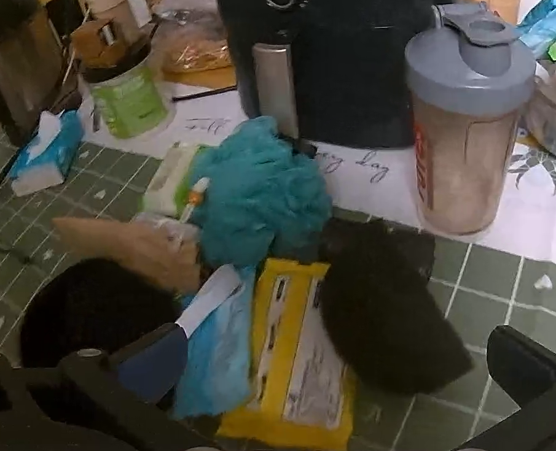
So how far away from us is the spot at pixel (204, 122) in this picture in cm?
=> The spot at pixel (204, 122) is at a depth of 57.8 centimeters.
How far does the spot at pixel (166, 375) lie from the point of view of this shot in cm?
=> Along the camera's viewing axis, the spot at pixel (166, 375) is 11.6 centimeters out.
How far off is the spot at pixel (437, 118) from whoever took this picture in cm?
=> The distance between the lens and the spot at pixel (437, 118) is 28.8 centimeters.
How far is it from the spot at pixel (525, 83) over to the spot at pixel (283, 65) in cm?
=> Measured in 3D, the distance from the spot at pixel (525, 83) to the spot at pixel (283, 65) is 19.7 centimeters.
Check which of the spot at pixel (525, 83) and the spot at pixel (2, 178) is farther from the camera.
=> Of the two, the spot at pixel (525, 83) and the spot at pixel (2, 178), the farther is the spot at pixel (2, 178).
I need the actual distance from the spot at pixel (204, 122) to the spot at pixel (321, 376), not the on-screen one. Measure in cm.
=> Going straight from the spot at pixel (204, 122) to the spot at pixel (321, 376) covers 38.8 centimeters.
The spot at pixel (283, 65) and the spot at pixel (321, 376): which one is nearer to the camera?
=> Comparing the spot at pixel (283, 65) with the spot at pixel (321, 376), the nearer to the camera is the spot at pixel (321, 376).
